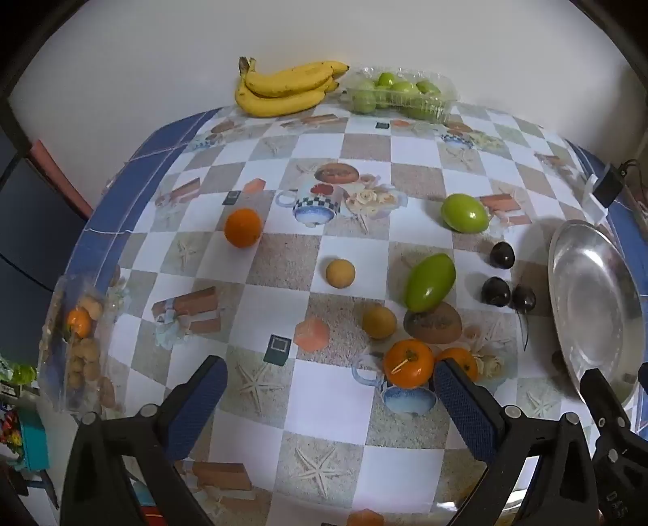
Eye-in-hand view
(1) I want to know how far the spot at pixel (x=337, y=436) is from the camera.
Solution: 0.169 m.
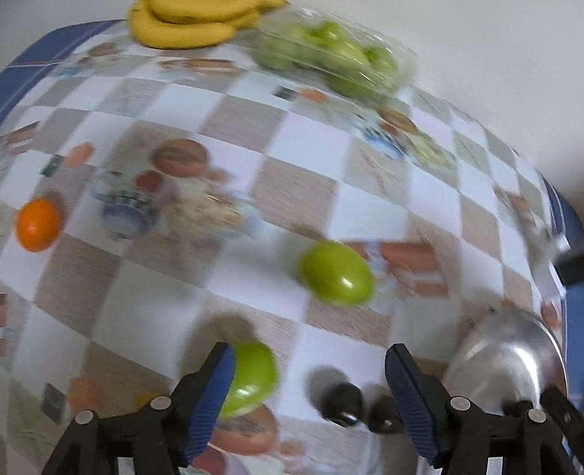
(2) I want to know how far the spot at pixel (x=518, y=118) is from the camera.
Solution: 0.314 m.
